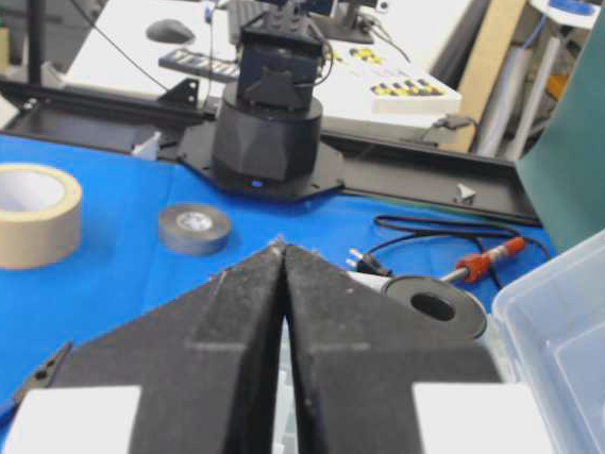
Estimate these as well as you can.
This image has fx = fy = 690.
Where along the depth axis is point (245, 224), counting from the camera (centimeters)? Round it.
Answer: Around 75 centimeters.
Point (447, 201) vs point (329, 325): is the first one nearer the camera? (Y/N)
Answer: N.
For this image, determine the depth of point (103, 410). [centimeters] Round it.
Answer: Around 8 centimeters.
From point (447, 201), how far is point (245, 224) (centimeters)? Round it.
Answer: Around 26 centimeters.
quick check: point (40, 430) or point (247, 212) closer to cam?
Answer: Point (40, 430).
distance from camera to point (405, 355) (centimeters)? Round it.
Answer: Around 9 centimeters.
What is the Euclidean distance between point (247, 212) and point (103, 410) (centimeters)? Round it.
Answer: Around 70 centimeters.
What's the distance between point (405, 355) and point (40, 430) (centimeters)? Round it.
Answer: Around 4 centimeters.
